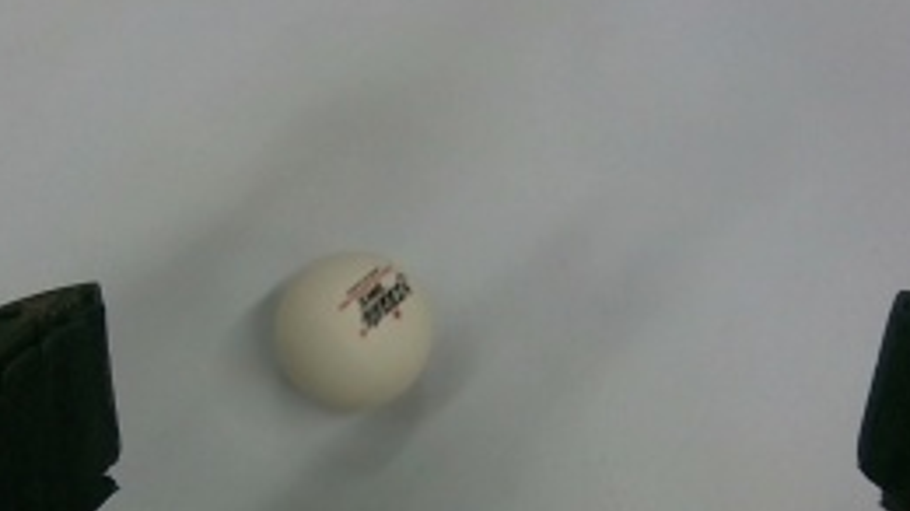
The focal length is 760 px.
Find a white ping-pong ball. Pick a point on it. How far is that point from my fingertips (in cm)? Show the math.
Where the fingertips would meet: pixel (481, 338), depth ≈ 11.4 cm
White ping-pong ball: pixel (355, 327), depth ≈ 17.5 cm
Forward = object depth − fingertip depth = 17.5 − 11.4 = 6.1 cm
Right of the fingertips ≈ -2.4 cm
Down from the fingertips ≈ 0.2 cm
Distance = √(forward² + right² + down²) = √(6.1² + (-2.4)² + 0.2²) = 6.6 cm
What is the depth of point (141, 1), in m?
0.244
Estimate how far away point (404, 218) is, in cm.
22.6
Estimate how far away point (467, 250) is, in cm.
22.4
